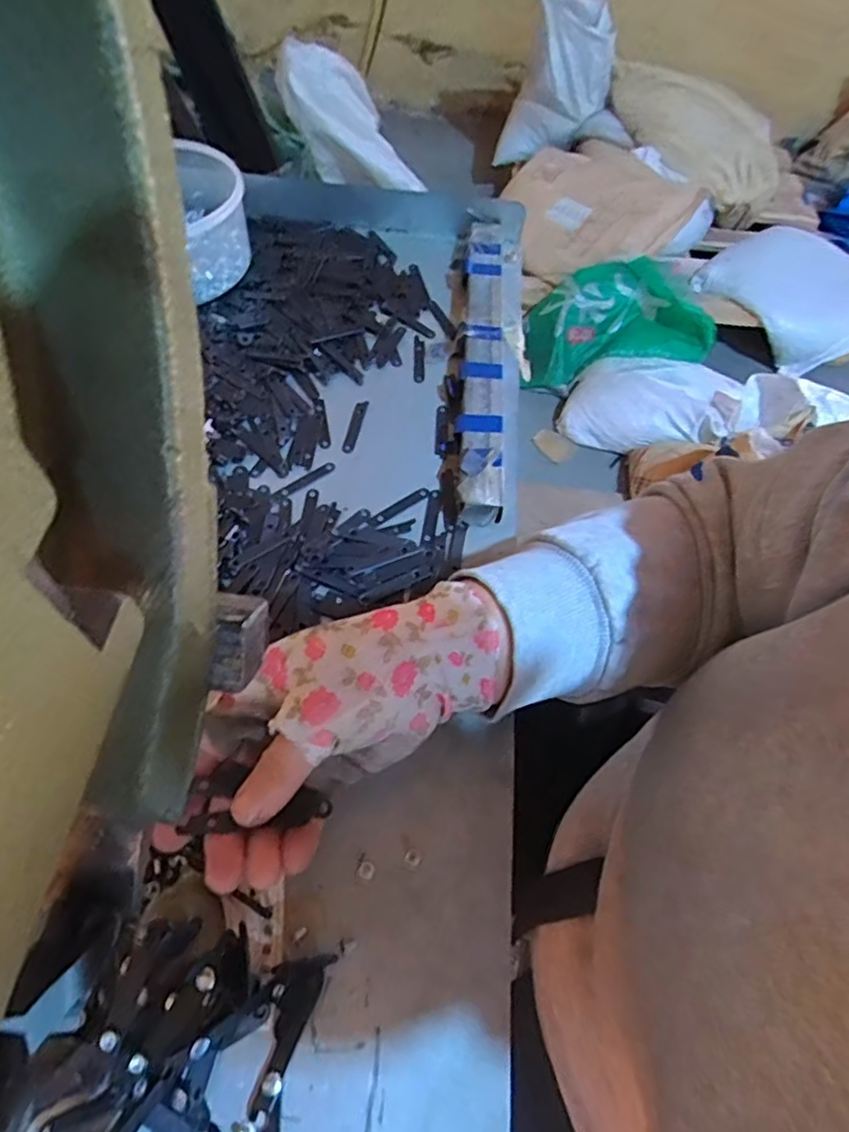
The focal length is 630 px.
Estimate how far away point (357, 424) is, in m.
0.465
